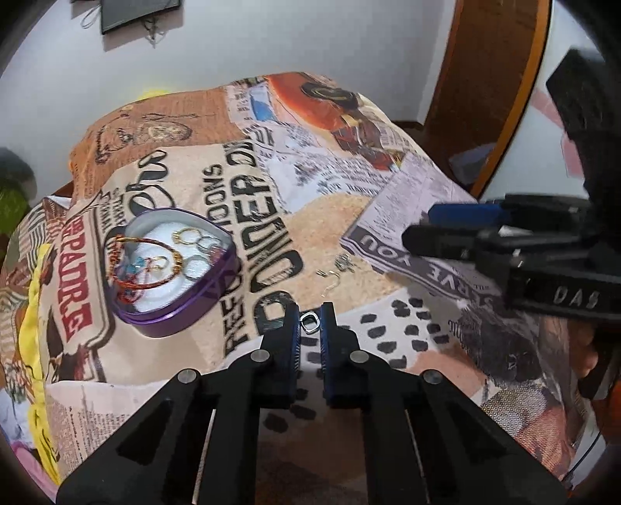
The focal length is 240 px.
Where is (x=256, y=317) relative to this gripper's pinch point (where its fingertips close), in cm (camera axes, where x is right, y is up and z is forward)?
(-3.1, -0.4, 0.1)

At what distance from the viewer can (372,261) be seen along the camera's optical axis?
169mm

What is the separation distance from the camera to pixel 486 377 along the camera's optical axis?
3.80 inches

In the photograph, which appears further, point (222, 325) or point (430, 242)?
point (222, 325)

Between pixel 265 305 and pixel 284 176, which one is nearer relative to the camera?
pixel 265 305

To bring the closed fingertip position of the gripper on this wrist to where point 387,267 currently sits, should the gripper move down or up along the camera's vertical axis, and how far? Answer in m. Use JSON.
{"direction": "up", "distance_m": 0.022}

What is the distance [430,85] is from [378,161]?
1989mm

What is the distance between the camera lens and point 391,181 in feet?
0.981

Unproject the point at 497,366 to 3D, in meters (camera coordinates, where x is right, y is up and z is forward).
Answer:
(0.114, -0.071, 0.099)

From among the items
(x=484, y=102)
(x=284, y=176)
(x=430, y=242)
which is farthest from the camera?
(x=484, y=102)

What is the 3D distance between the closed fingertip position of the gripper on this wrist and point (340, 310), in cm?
1.9

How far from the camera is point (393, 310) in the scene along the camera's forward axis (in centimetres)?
13.9

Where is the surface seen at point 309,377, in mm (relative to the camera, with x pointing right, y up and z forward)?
(-1, -63, 106)

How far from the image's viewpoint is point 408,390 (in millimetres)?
62

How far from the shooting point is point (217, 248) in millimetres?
167

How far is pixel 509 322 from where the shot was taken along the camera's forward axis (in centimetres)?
12.2

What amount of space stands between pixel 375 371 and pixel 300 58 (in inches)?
59.81

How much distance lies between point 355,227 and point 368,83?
1.712 m

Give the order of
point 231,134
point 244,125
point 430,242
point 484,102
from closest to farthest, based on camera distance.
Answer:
point 430,242
point 231,134
point 244,125
point 484,102

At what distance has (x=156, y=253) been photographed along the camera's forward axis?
0.159m

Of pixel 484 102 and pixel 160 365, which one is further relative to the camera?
pixel 484 102

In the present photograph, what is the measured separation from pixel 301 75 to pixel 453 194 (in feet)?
1.845

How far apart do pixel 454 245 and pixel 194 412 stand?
125mm

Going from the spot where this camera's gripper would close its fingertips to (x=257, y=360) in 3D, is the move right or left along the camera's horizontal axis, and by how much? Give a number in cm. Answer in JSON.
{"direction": "left", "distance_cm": 1.9}

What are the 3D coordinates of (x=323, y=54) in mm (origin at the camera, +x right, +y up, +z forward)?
(76, 1183, 1077)

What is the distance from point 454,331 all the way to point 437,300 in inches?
1.01

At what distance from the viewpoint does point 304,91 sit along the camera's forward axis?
53.2 cm
